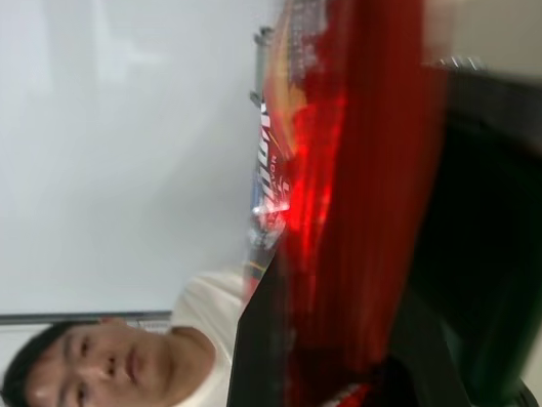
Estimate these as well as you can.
Prompt: What distance is pixel column 367, row 381 from the camera at? I need it in centimeters.
Response: 6.4cm from the camera.

Prompt: Distance from pixel column 151, row 38 to pixel column 532, row 315? I need it in centimeters.
Response: The distance is about 88.6cm.

Prompt: what is distance between pixel column 367, row 381 and pixel column 81, row 343
I need it in centimeters.
Response: It's about 64.0cm.

Prompt: Range to pixel column 110, row 363? I need it in centimeters.
Response: Somewhere near 60.5cm.

Prompt: Measure pixel column 110, row 363 to pixel column 75, row 13, straight line. I need it in centimeters.
Response: I get 66.9cm.

